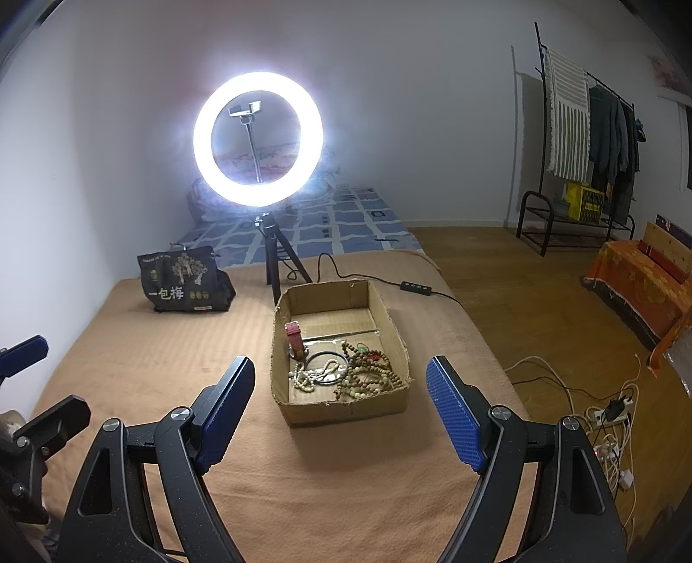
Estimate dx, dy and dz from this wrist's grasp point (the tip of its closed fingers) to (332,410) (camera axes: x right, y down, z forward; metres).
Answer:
(-0.010, 0.107, 0.160)

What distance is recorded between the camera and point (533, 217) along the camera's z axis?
69.77 inches

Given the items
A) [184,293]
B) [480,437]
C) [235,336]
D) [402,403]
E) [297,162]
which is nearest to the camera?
[480,437]

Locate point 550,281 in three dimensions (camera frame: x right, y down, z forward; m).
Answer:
(1.158, -0.034, 1.128)

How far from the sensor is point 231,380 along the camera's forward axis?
0.300 feet

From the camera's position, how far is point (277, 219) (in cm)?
112.6

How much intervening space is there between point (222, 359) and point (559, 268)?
1782mm

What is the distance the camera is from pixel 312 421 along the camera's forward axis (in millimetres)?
303

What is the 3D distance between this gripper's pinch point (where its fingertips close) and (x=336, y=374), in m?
0.27

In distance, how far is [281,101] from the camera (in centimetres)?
37.0

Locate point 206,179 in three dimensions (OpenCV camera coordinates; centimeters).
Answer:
(-26.6, -21.4, 45.1)

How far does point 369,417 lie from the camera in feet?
1.04

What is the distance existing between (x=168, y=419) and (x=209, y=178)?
0.51 metres

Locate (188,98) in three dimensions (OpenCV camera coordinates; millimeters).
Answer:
(-822, -1021, 992)

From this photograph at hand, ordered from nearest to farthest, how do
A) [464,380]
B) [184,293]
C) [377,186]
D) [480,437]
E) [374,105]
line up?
1. [480,437]
2. [464,380]
3. [184,293]
4. [374,105]
5. [377,186]

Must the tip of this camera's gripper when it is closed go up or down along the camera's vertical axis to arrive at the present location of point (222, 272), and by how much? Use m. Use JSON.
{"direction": "up", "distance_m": 0.070}

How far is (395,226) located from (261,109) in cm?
70.4

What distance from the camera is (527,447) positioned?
0.06 metres

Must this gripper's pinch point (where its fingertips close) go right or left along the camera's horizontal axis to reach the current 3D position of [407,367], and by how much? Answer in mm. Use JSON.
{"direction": "right", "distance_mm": 83}

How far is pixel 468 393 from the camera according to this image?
8.4cm

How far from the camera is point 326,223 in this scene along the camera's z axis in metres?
1.03

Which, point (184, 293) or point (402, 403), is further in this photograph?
point (184, 293)

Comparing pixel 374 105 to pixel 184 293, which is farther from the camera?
pixel 374 105

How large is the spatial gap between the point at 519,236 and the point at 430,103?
1148mm

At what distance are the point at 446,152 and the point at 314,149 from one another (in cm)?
154.8

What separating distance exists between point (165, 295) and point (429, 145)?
171.7 centimetres
